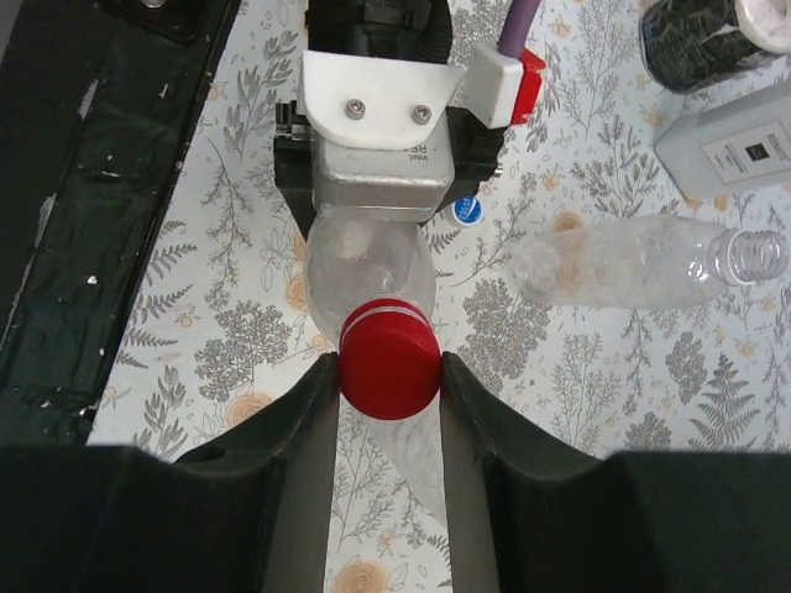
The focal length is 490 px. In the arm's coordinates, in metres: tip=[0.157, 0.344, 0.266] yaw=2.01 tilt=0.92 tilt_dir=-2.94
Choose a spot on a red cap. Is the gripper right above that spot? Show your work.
Red cap: at (391, 358)
Going straight down, the gripper lands at: (391, 364)
Error right in the picture ≈ -0.002 m
Error up in the picture ≈ 0.003 m
Picture right, in the arm's axes = (cos(yaw), sin(yaw)) = (cos(2.01), sin(2.01)) = (-0.425, 0.905)
Picture up, in the arm's axes = (-sin(yaw), cos(yaw)) = (-0.905, -0.425)
Move = error right · picture right + error up · picture up = -0.002 · (-0.425, 0.905) + 0.003 · (-0.905, -0.425) = (-0.002, -0.003) m
Goal = tip + move = (0.157, 0.344) + (-0.002, -0.003) = (0.155, 0.341) m
Length of the move = √((-0.002)² + (-0.003)²) = 0.004 m
Lined up (within 0.02 m)? 0.004 < 0.02, so yes
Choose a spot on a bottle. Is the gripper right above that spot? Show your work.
Bottle: at (658, 260)
Going straight down, the gripper lands at: (391, 364)
Error right in the picture ≈ 0.196 m
Error up in the picture ≈ 0.048 m
Picture right, in the arm's axes = (cos(yaw), sin(yaw)) = (cos(2.01), sin(2.01)) = (-0.425, 0.905)
Picture up, in the arm's axes = (-sin(yaw), cos(yaw)) = (-0.905, -0.425)
Move = error right · picture right + error up · picture up = 0.196 · (-0.425, 0.905) + 0.048 · (-0.905, -0.425) = (-0.127, 0.157) m
Goal = tip + move = (0.157, 0.344) + (-0.127, 0.157) = (0.030, 0.501) m
Length of the move = √((-0.127)² + 0.157²) = 0.202 m
Lined up (within 0.02 m)? 0.202 ≥ 0.02, so no
